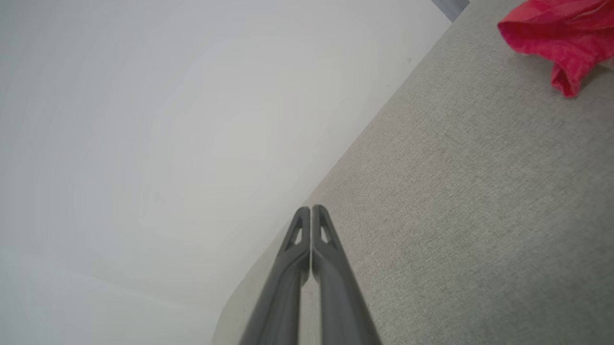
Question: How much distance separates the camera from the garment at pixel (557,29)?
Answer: 0.134 m

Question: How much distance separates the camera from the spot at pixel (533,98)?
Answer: 0.169 m

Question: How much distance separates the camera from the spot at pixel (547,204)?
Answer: 0.135 m

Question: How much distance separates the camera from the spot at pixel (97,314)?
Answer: 0.666 m

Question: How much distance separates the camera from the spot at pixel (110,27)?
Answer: 0.411 m

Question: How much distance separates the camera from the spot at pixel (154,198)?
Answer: 0.570 m

